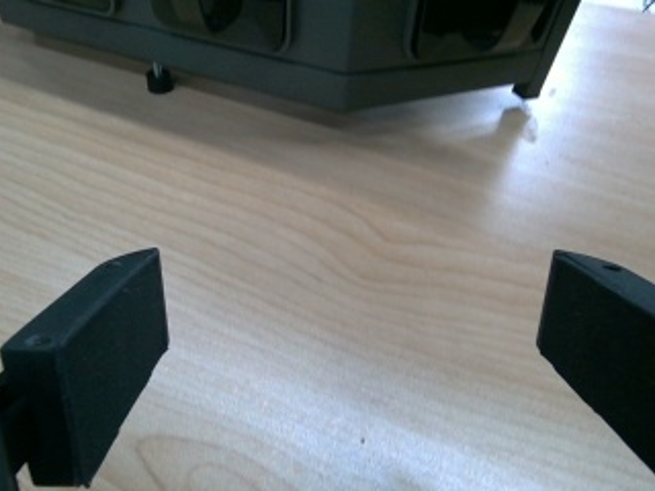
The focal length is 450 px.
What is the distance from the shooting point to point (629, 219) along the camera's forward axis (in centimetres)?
22.5

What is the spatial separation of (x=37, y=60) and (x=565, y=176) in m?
0.34

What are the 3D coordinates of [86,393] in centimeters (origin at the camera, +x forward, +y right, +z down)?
(6.6, -3.7, 2.3)

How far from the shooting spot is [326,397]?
0.510ft

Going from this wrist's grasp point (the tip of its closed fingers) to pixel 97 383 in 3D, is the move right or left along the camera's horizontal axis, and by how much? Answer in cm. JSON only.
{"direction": "left", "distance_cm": 4.2}

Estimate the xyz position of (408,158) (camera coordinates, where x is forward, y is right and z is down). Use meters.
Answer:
(0.247, 0.044, -0.048)

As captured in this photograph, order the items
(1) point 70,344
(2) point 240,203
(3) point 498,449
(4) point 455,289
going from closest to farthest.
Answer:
(1) point 70,344, (3) point 498,449, (4) point 455,289, (2) point 240,203

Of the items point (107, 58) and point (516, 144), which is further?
point (107, 58)

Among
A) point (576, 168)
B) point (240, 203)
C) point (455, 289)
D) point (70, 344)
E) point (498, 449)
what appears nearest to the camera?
point (70, 344)

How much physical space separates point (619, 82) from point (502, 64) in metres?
0.13

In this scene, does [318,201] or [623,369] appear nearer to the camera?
[623,369]

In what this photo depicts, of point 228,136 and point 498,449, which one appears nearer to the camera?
point 498,449

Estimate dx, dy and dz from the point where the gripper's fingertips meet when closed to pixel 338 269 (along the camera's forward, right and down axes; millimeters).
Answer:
(80, 0, 4)

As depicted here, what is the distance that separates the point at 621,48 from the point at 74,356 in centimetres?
43.6

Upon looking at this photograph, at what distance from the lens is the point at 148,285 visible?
0.291 ft

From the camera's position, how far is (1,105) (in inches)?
10.18

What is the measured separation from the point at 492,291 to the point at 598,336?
10.8cm

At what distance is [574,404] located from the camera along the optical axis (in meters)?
0.16

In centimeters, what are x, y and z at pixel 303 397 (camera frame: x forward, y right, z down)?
(15.5, -0.8, 5.3)

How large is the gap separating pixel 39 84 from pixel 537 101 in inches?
12.69

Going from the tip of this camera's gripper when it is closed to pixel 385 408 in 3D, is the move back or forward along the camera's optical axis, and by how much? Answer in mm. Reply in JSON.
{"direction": "forward", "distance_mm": 42}

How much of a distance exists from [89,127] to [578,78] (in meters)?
0.33

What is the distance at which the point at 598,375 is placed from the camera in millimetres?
84

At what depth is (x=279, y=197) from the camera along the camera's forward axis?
22.0 cm

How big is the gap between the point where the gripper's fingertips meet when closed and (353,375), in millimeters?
64

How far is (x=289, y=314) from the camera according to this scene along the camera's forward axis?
0.18 meters

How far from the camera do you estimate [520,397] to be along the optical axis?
160 mm
